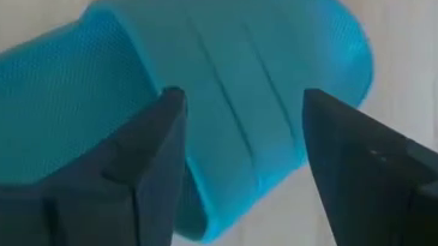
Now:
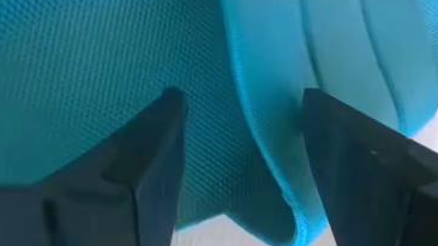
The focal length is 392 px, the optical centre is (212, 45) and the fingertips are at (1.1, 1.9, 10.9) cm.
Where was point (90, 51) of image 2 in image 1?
[53, 106]
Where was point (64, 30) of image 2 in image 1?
[33, 94]
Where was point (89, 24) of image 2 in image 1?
[51, 89]
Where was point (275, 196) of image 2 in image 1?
[196, 208]
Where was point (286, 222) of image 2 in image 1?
[200, 224]
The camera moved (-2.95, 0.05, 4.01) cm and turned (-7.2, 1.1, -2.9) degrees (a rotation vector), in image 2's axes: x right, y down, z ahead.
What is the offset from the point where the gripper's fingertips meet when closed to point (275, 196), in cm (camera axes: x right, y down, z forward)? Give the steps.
Match in image 1: (196, 208)
Lens distortion: small
With the camera's turn undone = (196, 208) rotated by (7.2, -1.1, 2.9) degrees = (183, 152)
Shift in x = 183 - 275 = -92 px
Pixels from centre = 183 - 212 = -29 px
Depth = (focal length × move right - pixels from centre × move ahead) / shift = (392 × (-2.95) - (-29) × 4.01) / (-92) = (-1156.4 - (-116.29)) / (-92) = -1040.11 / (-92) = 11.3 cm
Right of the camera = (x - centre x) × depth / focal length = (275 - 212) × 11.3 / 392 = 1.8 cm
Down from the camera = (y - centre y) × depth / focal length = (196 - 45) × 11.3 / 392 = 4.4 cm
From the fingertips = (right, down, depth) - fingertips = (1.8, 4.4, 11.3) - (1.1, 1.9, 10.9) = (0.7, 2.5, 0.4) cm
If I closed now, would that point be between the fingertips? no
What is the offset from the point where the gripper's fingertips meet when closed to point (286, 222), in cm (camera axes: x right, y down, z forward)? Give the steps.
Match in image 1: (200, 224)
Lens distortion: small
With the camera's turn undone = (200, 224) rotated by (7.2, -1.1, 2.9) degrees = (186, 167)
Shift in x = 186 - 286 = -100 px
Pixels from centre = 186 - 212 = -26 px
Depth = (focal length × move right - pixels from centre × move ahead) / shift = (392 × (-2.95) - (-26) × 4.01) / (-100) = (-1156.4 - (-104.26)) / (-100) = -1052.14 / (-100) = 10.5 cm
Right of the camera = (x - centre x) × depth / focal length = (286 - 212) × 10.5 / 392 = 2.0 cm
Down from the camera = (y - centre y) × depth / focal length = (222 - 45) × 10.5 / 392 = 4.7 cm
From the fingertips = (right, down, depth) - fingertips = (2.0, 4.7, 10.5) - (1.1, 1.9, 10.9) = (0.9, 2.8, -0.4) cm
If I closed now, would that point be between the fingertips? no
